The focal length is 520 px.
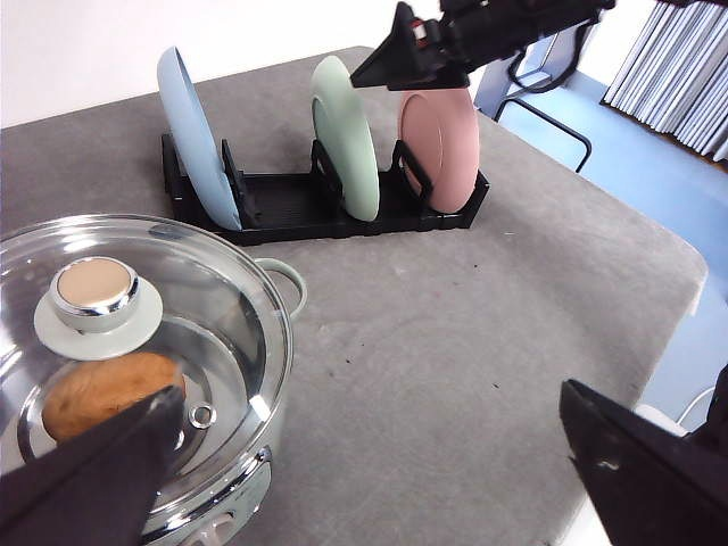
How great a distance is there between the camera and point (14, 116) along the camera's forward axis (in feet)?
2.247

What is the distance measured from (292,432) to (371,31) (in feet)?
3.132

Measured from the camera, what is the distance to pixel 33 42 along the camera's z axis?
0.647 m

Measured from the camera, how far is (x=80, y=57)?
0.704 meters

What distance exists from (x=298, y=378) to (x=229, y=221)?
185 mm

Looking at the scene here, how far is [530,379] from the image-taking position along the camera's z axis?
0.588 metres

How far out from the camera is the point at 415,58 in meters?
0.473

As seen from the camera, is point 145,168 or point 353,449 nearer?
point 353,449

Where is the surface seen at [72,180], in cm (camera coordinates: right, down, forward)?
(-37.4, -11.2, 63.5)

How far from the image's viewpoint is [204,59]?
864 millimetres

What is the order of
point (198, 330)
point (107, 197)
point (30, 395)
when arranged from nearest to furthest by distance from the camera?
point (30, 395), point (198, 330), point (107, 197)

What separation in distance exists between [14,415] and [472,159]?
1.704ft

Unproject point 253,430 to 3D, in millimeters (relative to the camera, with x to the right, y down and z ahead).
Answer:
(-83, 105, 343)

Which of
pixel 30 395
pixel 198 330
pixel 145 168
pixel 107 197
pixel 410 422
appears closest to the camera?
pixel 30 395

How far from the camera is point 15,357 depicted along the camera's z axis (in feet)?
1.292

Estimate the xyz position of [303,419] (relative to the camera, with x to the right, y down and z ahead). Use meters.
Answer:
(-0.071, 0.139, 0.488)

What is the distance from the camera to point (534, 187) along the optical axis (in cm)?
89.3

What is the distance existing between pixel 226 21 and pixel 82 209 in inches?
16.85

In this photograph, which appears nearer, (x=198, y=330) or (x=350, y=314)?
(x=198, y=330)

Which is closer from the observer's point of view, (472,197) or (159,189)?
(159,189)

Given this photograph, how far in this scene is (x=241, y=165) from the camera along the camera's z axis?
74.0 centimetres

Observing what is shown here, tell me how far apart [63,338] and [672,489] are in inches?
12.63

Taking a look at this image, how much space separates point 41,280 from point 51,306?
10.0 cm
